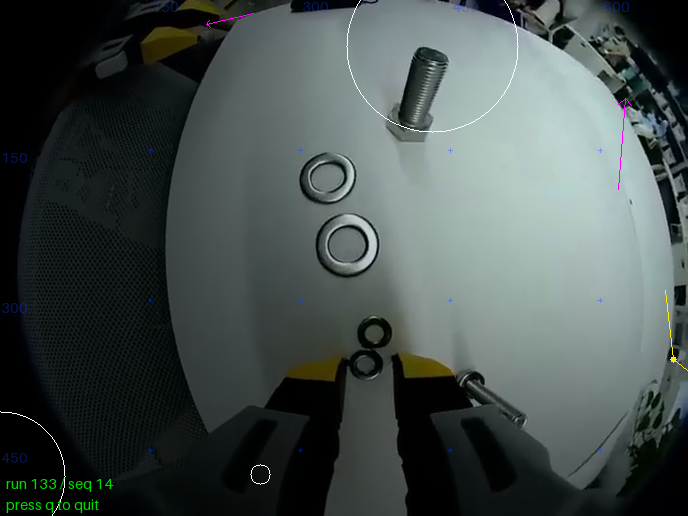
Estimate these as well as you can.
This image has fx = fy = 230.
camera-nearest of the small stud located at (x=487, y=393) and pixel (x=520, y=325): the small stud located at (x=487, y=393)
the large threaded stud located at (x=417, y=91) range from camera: 10.1 centimeters
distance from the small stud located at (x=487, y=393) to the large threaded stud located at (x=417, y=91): 17.0 centimeters
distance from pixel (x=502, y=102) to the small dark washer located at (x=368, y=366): 25.9 centimeters
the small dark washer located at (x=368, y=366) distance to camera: 12.0 centimeters
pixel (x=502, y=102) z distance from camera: 15.2 centimeters
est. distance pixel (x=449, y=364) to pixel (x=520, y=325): 6.0 centimeters
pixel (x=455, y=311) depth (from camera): 12.5 centimeters
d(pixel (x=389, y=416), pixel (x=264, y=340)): 9.1 centimeters
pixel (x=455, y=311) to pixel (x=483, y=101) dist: 18.9 centimeters
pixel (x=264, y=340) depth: 12.4 centimeters
